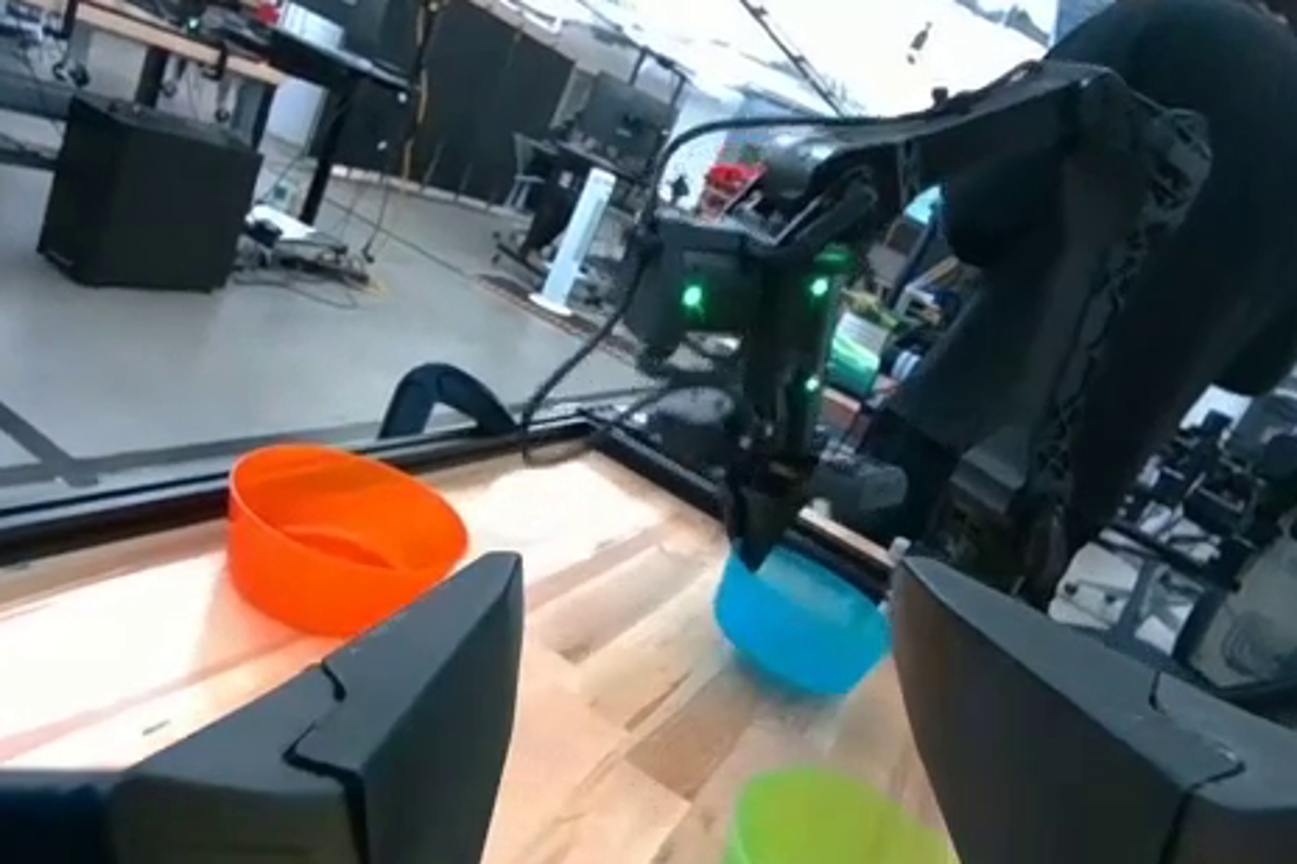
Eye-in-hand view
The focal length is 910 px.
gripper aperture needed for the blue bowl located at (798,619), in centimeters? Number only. 10.6
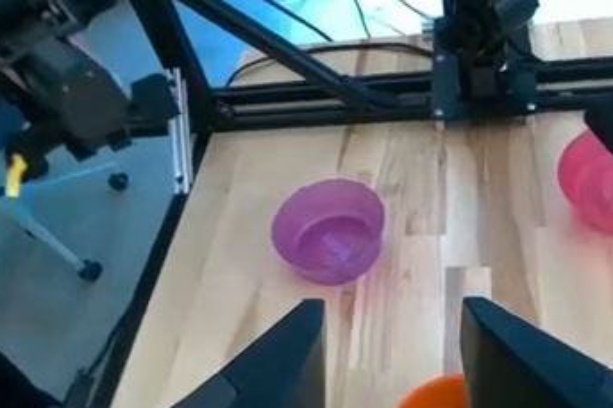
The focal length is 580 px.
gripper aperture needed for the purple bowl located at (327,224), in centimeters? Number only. 11.8
